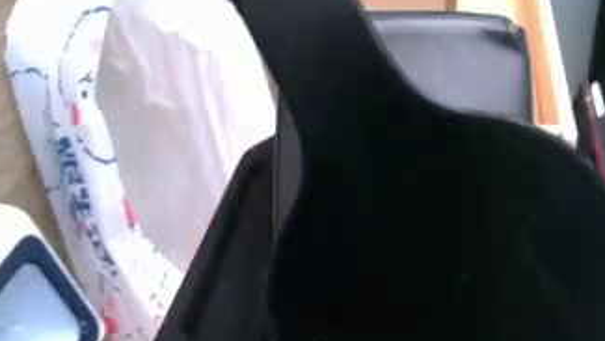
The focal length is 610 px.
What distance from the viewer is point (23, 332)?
32.7 centimetres

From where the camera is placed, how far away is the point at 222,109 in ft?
1.700

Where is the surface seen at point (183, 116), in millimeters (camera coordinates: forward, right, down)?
(548, -105, -48)

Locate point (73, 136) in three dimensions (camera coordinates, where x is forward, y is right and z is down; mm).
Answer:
(374, -137, -20)

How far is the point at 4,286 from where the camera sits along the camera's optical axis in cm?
31.4

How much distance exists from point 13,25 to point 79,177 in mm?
101

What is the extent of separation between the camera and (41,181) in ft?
1.381

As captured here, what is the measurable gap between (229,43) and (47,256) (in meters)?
0.211

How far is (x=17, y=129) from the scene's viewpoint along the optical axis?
39.9cm

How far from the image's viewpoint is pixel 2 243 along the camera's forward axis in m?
0.317

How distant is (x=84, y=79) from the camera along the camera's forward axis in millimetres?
359

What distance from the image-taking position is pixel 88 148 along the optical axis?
37.0cm

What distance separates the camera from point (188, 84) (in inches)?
20.54

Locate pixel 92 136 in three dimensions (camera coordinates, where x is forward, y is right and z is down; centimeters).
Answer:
(36.8, -12.4, -2.0)
